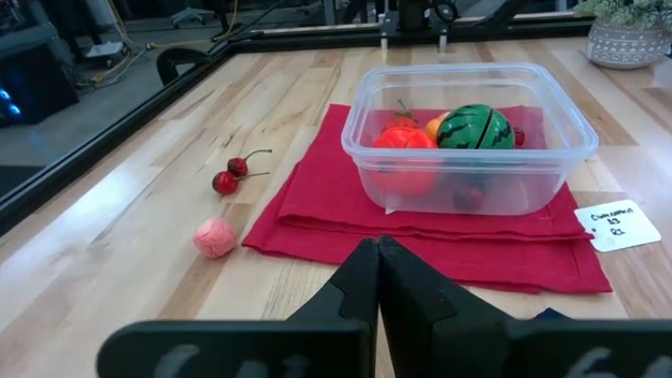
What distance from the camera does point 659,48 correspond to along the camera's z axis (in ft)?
1.467

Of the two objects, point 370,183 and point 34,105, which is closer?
point 370,183

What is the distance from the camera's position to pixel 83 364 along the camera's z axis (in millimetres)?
211

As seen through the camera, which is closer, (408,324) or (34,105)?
(408,324)

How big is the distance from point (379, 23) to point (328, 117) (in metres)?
0.445

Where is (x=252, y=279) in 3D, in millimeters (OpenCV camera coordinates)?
(-60, 65, 250)

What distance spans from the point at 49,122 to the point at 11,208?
2.989 meters

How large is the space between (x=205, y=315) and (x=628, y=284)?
0.895 ft

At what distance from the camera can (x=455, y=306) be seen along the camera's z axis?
0.062 metres

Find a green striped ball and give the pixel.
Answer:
[475,128]

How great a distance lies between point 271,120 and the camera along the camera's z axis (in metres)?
0.457

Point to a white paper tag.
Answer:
(617, 224)

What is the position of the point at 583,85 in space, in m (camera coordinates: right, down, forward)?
(0.326, -0.137, 0.449)

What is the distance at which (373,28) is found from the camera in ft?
2.381

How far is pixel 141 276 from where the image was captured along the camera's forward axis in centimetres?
26.4

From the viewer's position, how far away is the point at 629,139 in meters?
0.341

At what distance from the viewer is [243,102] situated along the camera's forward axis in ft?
1.699

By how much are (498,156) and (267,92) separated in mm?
404

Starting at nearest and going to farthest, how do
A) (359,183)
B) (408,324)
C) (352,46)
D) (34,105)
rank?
(408,324) → (359,183) → (352,46) → (34,105)
